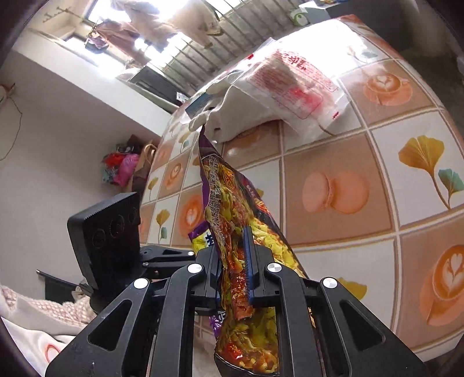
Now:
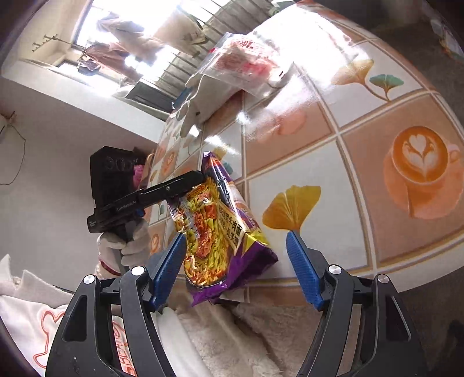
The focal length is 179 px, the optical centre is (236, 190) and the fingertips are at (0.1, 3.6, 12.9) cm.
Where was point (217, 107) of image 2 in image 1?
[244, 129]
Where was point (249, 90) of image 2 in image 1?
[294, 126]
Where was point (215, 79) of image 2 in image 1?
[249, 96]
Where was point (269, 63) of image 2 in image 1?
[324, 98]
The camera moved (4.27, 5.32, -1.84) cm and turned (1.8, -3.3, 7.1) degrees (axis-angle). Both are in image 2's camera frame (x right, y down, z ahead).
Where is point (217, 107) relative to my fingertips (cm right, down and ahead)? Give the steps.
In image 1: (244, 129)
Lens distortion: small
Without the rotation = (244, 129) rotated by (-1.8, 3.3, -7.1) degrees = (247, 134)
Disparity in x = 247 - 217 = 30 px
Pixels from centre = 247 - 236 = 11 px
Depth = (focal length * move right - pixels from centre * move ahead) / disparity = (179 * 4.27 - 11 * (-1.84)) / 30 = (764.33 - (-20.24)) / 30 = 784.57 / 30 = 26.2 cm
Right of the camera: about -3.0 cm
Down from the camera: about -13.3 cm
Offset = (right, down, depth) - fingertips = (-3.0, -13.3, 26.2) - (0.1, 3.6, 12.9) = (-3.1, -16.9, 13.3) cm
Would the fingertips close on that exact spot? no
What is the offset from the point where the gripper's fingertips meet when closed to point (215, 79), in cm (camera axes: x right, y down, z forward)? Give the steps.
In image 1: (249, 96)
Lens distortion: too large to triangulate
Depth by eye: about 22.1 cm
Right of the camera: about -3.1 cm
Down from the camera: about -16.1 cm
Offset = (right, down, depth) - fingertips = (-3.1, -16.1, 22.1) - (0.1, 3.6, 12.9) = (-3.2, -19.7, 9.2) cm
Would the fingertips close on that exact spot? no
